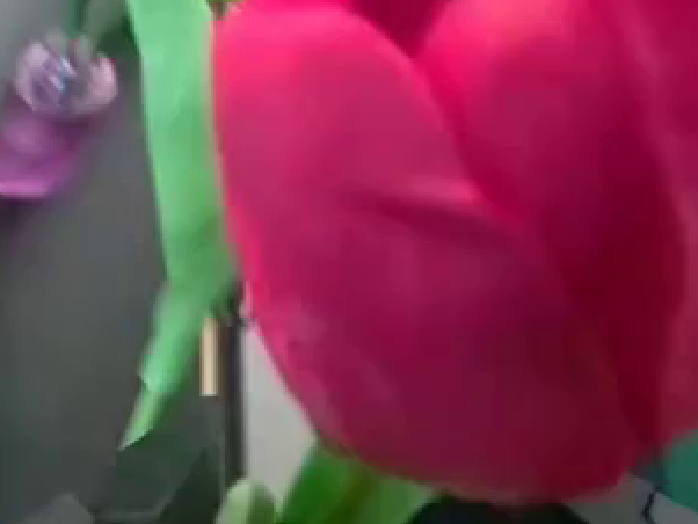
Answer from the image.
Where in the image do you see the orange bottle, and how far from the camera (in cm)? no orange bottle in view
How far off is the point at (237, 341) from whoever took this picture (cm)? 44.4 centimetres
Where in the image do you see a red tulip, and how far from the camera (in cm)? (520, 175), 6.0 centimetres
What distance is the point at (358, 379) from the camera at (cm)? 6.7 centimetres
